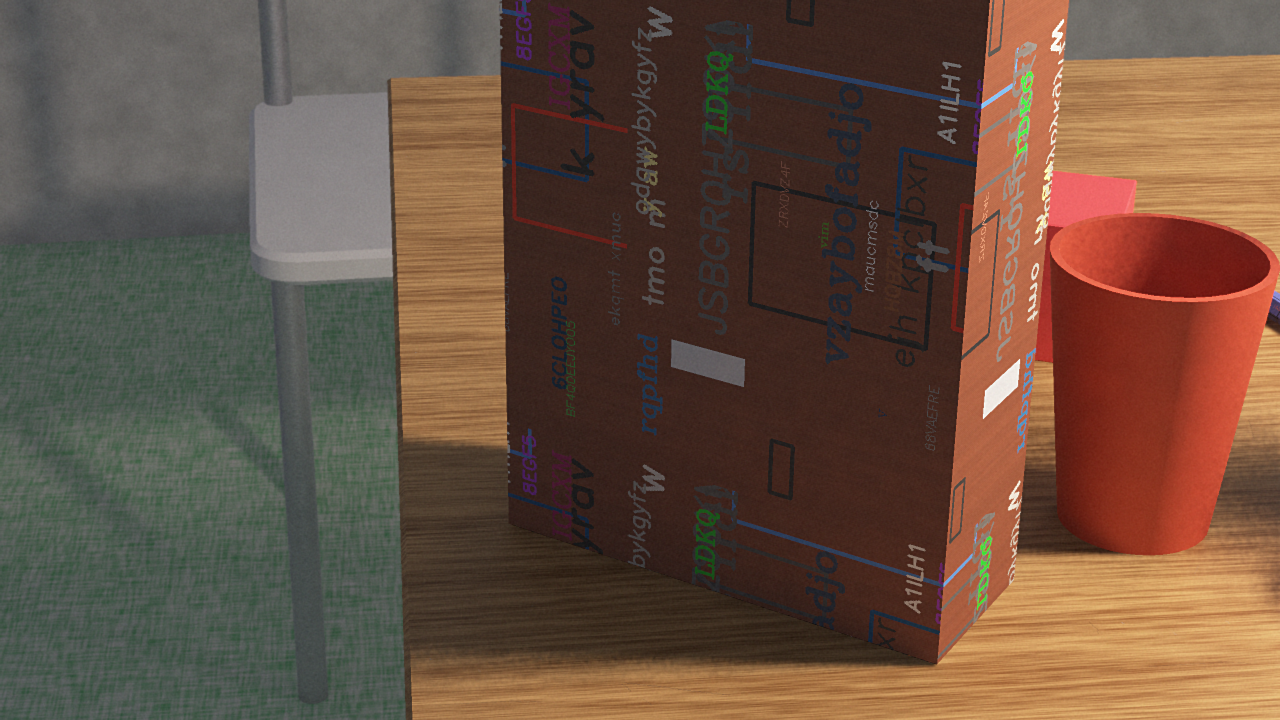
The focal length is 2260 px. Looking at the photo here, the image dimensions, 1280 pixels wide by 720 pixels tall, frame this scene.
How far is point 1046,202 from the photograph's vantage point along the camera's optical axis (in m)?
0.67

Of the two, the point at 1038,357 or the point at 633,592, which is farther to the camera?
the point at 1038,357

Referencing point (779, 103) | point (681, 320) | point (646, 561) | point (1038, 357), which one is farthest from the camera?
point (1038, 357)

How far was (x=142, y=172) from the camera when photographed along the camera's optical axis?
10.173ft

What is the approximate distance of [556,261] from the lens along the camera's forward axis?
0.71 meters

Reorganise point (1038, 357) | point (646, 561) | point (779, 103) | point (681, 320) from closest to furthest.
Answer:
point (779, 103) → point (681, 320) → point (646, 561) → point (1038, 357)

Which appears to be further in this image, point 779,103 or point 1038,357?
point 1038,357

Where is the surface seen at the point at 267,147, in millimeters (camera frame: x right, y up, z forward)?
(-356, 203, 2161)

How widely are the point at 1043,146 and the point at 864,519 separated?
0.12m

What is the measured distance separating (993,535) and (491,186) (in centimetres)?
40.6

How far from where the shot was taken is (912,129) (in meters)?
0.62

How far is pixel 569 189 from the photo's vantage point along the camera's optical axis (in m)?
0.70

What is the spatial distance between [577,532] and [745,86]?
17.5cm

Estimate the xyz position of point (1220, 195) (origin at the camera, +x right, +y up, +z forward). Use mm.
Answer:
(267, 76, 1042)

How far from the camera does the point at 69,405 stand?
8.793ft

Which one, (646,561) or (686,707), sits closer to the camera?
(686,707)

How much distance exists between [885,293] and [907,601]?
10.0 cm

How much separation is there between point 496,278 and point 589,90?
27.8cm

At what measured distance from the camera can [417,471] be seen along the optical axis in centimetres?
79.6

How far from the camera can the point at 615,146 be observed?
0.68m

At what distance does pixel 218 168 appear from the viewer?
311.5cm

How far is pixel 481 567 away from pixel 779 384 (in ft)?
0.41

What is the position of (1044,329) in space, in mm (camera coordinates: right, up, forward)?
(156, 12, 875)
